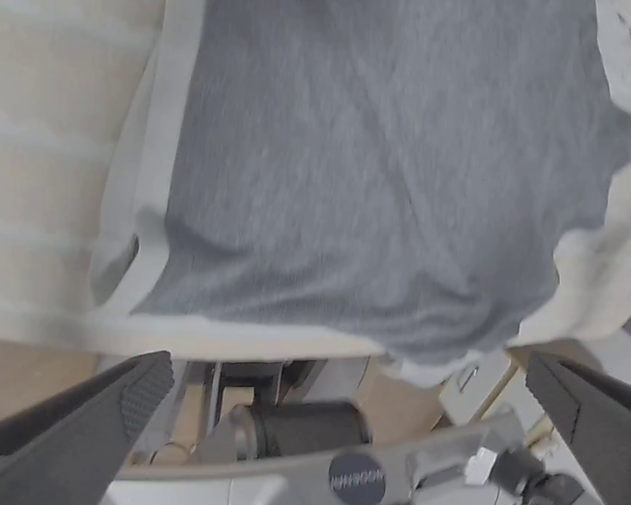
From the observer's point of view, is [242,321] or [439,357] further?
[439,357]

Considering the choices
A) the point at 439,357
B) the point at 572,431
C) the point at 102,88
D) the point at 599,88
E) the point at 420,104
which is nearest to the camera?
the point at 572,431

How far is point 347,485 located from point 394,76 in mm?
474

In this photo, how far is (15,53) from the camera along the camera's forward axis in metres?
0.17

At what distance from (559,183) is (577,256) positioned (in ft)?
0.68

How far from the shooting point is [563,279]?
1.775ft

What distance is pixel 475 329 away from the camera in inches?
18.97

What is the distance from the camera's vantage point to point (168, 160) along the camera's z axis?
24.1cm

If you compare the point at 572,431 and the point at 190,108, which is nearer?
the point at 572,431

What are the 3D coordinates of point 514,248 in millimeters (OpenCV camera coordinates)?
(234, 2, 417)

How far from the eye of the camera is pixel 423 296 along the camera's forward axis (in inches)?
15.80

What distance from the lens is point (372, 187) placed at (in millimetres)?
297

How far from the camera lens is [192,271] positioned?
27.5cm

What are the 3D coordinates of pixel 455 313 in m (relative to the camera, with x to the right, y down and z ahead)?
(0.164, 0.076, 0.439)

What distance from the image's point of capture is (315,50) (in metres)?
0.22

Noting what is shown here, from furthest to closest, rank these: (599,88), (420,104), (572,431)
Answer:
(599,88) > (420,104) > (572,431)

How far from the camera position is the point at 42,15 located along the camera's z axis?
16.6cm

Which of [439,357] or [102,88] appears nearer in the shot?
[102,88]

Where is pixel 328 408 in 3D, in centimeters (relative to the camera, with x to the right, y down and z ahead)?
(1.7, 24.0, 57.9)

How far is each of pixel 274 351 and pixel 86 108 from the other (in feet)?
0.98

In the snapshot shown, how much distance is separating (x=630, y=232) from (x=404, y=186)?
0.53 metres

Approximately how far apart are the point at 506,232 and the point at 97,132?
1.307ft

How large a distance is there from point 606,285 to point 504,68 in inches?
23.06
